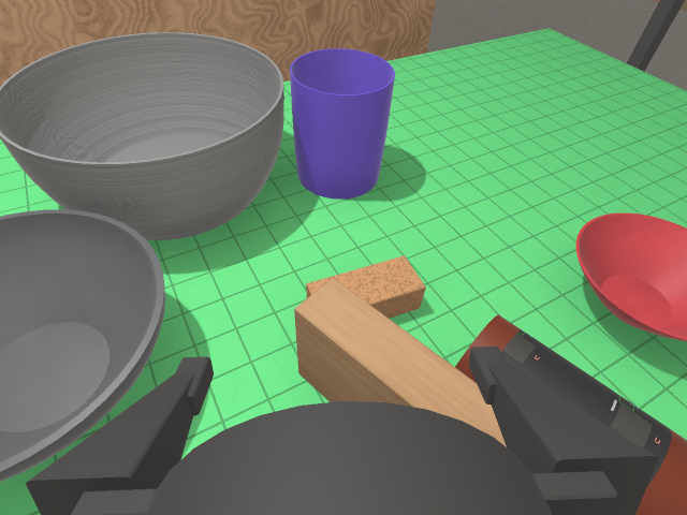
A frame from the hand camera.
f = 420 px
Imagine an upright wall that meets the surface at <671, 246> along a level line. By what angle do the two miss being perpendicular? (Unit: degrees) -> 49 deg
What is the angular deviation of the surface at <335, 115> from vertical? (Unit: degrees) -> 0 deg
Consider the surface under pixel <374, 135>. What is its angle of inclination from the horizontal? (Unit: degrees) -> 89 deg
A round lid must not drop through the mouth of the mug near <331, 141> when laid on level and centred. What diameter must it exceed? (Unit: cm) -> 8.6 centimeters
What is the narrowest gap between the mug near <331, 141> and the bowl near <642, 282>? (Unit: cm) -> 17.8 centimeters
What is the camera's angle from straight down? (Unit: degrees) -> 42 deg
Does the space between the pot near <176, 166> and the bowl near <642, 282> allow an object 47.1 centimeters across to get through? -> No
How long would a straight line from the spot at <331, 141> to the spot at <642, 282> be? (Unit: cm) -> 28.2 centimeters
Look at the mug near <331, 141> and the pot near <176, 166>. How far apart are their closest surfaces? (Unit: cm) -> 0.6 centimeters
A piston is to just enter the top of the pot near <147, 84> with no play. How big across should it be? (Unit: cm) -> 21.4 centimeters
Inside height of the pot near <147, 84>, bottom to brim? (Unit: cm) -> 9.5 centimeters
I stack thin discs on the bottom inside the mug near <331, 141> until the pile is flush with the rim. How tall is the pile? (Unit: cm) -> 10.3 centimeters
